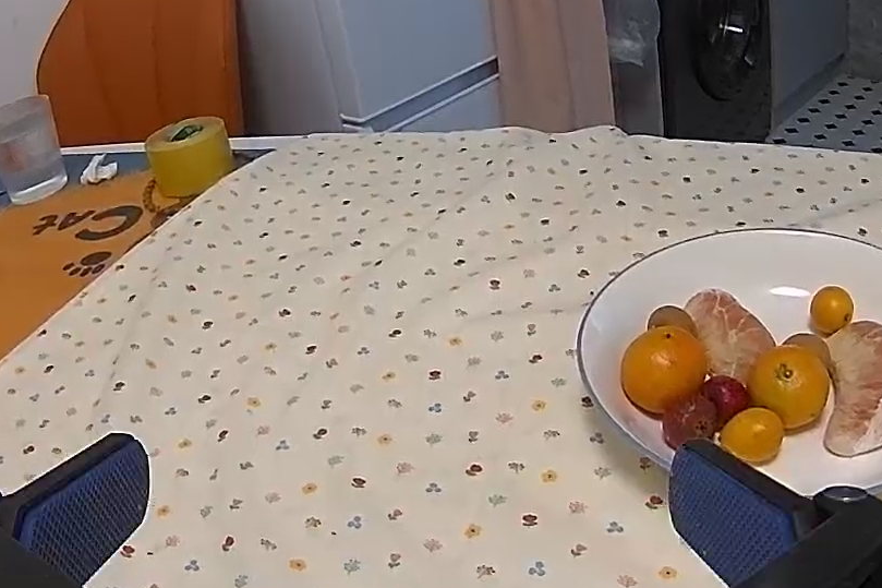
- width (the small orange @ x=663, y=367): 4.3 cm
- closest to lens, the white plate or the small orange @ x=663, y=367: the small orange
